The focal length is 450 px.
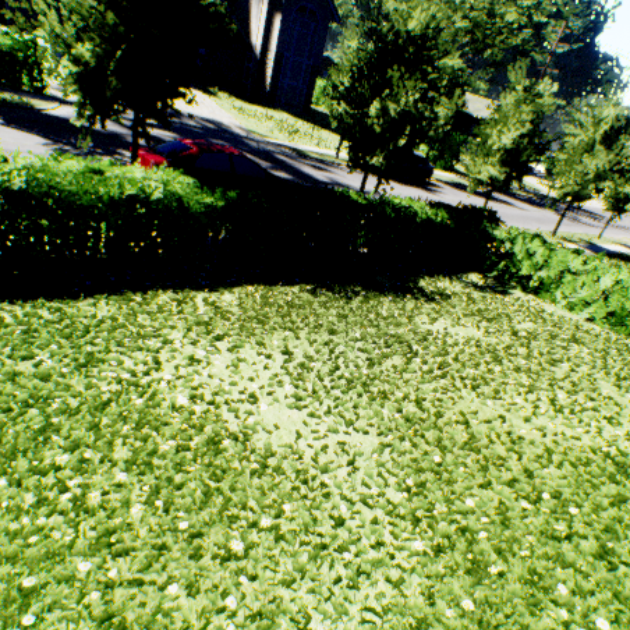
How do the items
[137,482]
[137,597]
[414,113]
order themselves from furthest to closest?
[414,113] → [137,482] → [137,597]

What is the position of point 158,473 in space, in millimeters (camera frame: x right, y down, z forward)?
(-1440, 1484, 4176)

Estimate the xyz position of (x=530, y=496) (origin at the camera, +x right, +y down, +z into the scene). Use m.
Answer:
(2.19, 1.85, 4.26)

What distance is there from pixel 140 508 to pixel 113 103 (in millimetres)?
7987

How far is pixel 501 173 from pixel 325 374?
15.1m

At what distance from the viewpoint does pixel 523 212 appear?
1206 inches

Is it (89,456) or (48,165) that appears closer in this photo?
(89,456)

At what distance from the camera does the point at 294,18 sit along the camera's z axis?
38628 millimetres

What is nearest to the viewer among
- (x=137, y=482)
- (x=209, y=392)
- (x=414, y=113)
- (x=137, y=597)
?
(x=137, y=597)

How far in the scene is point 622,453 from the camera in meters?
5.26

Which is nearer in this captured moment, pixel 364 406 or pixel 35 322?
pixel 364 406

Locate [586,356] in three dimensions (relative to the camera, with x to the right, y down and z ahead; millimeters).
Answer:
(5791, 894, 9052)

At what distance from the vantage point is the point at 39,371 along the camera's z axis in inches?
205

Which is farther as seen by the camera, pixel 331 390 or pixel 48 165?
pixel 48 165

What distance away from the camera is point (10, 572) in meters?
3.13

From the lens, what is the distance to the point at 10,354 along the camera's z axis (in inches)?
216

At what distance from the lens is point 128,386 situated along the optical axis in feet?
17.2

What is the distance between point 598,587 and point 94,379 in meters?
5.30

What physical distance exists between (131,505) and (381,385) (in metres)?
3.58

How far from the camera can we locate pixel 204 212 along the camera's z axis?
8704 mm

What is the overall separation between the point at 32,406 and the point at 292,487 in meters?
2.78

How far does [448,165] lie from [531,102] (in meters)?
21.6

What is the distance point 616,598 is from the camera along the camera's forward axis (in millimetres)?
2910
